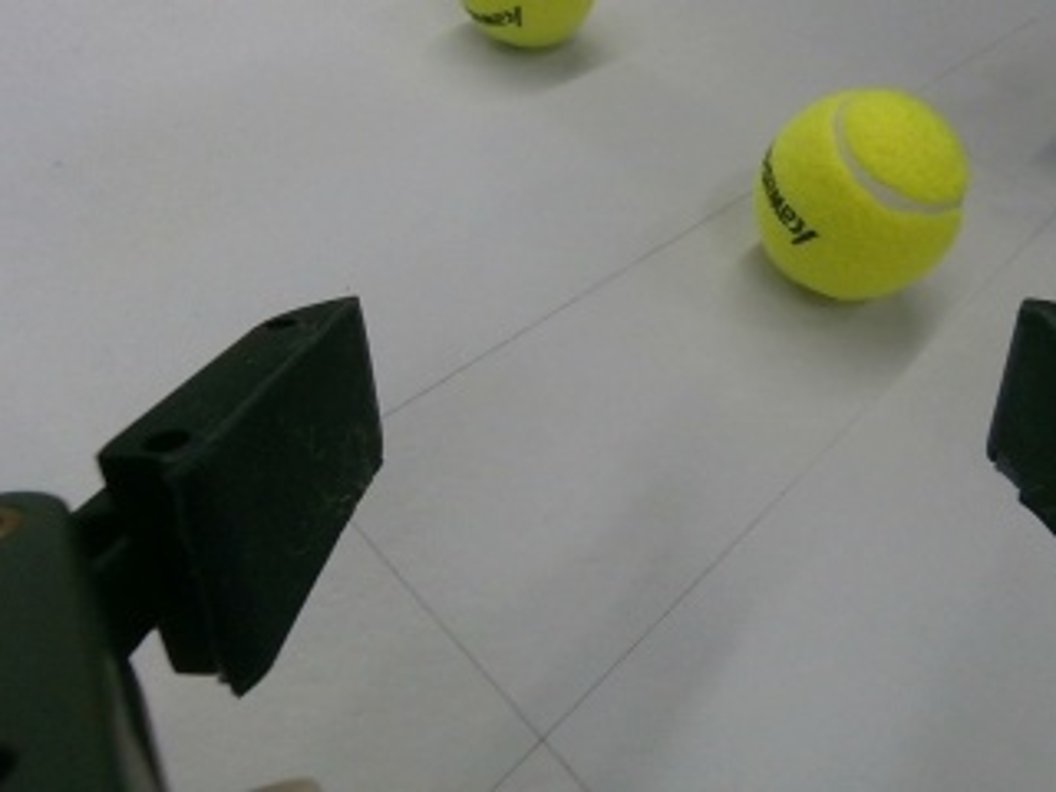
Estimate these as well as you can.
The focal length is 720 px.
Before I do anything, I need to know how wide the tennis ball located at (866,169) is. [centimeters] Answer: 6.1
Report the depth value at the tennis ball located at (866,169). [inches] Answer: 8.1
